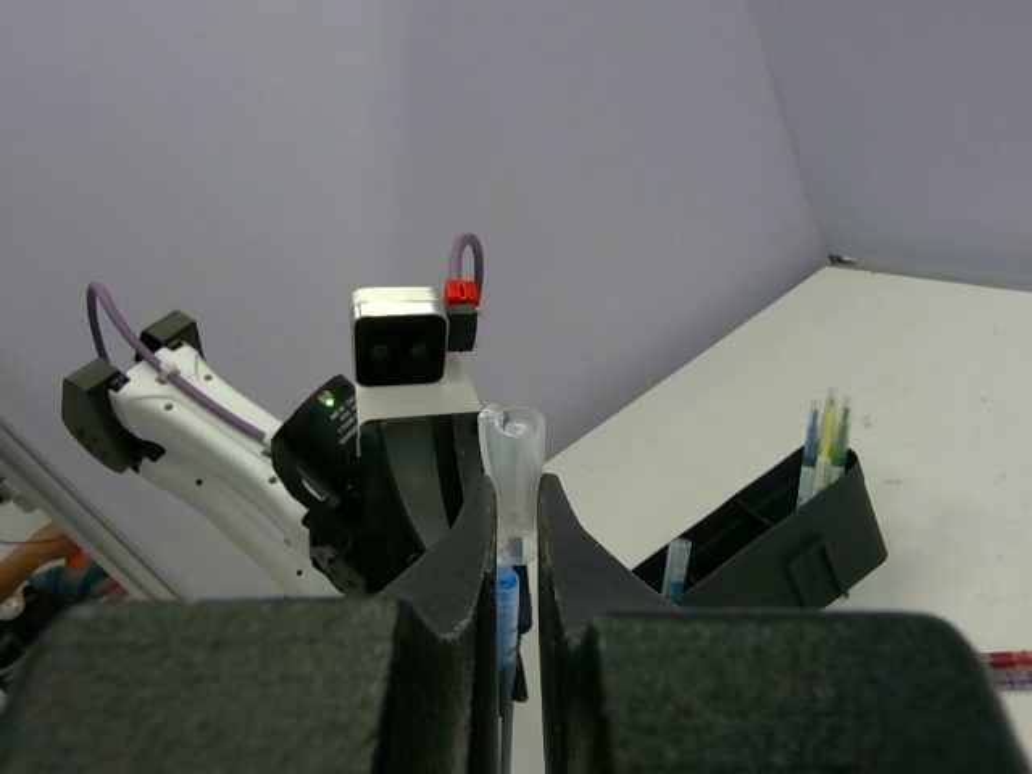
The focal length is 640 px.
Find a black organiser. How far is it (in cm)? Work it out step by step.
Pixel: (765, 552)
Edges: (690, 528), (878, 528)
Span in pixels = 878 - 690 = 188 px
True span ≈ 14.0 cm
Distance from the camera = focal length * true span / span in pixels = 640 * 14.0 / 188 = 47.7 cm
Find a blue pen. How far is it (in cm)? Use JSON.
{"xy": [808, 476], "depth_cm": 48.0}
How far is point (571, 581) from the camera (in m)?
0.084
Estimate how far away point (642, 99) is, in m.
0.811
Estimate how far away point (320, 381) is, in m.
0.778
